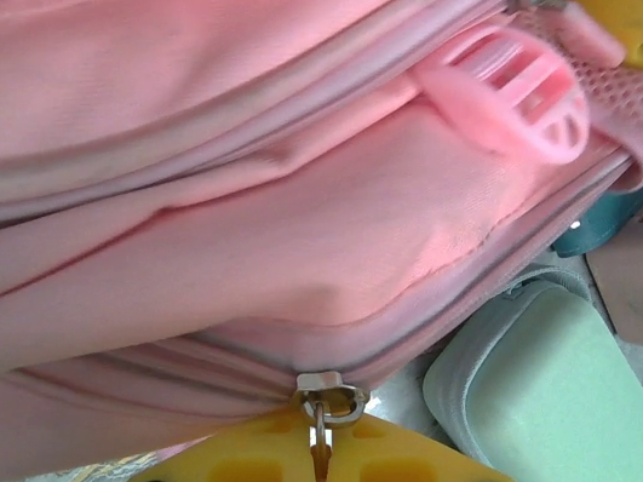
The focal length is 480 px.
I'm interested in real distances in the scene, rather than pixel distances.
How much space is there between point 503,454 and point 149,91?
6.39 inches

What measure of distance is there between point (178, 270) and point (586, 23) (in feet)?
0.387

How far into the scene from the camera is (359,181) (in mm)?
99

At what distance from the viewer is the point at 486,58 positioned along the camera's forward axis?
0.108 meters

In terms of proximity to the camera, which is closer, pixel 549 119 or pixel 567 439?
pixel 549 119

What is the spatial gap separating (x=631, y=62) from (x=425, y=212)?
80mm

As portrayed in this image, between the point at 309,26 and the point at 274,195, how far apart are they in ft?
0.107

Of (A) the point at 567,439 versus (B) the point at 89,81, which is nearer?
(B) the point at 89,81

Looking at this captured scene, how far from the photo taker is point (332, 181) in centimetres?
9.8

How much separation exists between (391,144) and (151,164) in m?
0.050

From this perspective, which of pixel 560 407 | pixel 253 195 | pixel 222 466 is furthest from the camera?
pixel 560 407

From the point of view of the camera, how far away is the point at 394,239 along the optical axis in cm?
9.5

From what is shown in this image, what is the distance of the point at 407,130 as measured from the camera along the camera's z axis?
10.6cm

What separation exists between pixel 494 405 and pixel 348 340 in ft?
0.329

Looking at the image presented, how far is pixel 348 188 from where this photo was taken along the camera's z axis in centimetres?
9.7

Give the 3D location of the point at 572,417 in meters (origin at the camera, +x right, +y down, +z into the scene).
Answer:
(0.091, 0.064, 0.171)

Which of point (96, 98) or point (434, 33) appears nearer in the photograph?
point (96, 98)

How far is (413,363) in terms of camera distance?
0.199 metres

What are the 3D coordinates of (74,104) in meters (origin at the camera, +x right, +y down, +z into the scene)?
(-0.043, -0.024, 0.083)

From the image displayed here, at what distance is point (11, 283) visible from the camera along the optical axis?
76 mm

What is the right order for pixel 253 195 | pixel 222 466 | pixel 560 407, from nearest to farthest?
pixel 222 466 → pixel 253 195 → pixel 560 407

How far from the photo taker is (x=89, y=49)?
0.084m

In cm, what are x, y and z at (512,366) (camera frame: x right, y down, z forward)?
(6.8, 4.5, 16.9)
